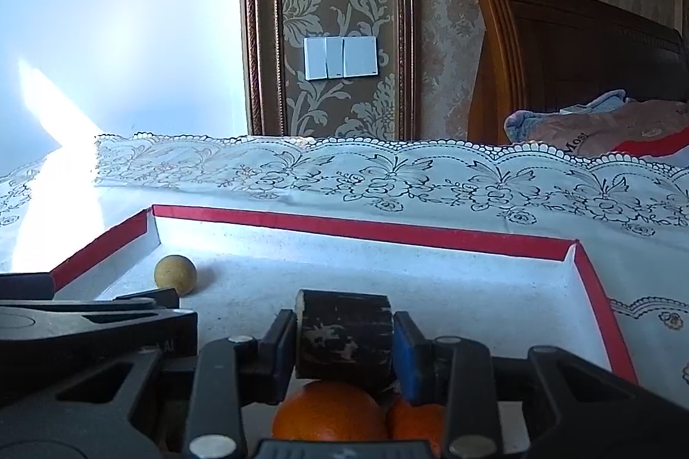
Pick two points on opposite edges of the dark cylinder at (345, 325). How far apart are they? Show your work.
Actual span ≈ 2.9 cm
Opposite edges: (345, 292), (345, 382)
Apparent span = 382 - 292 = 90 px
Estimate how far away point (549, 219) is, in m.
0.364
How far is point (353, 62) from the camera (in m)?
0.928
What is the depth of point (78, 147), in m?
0.652
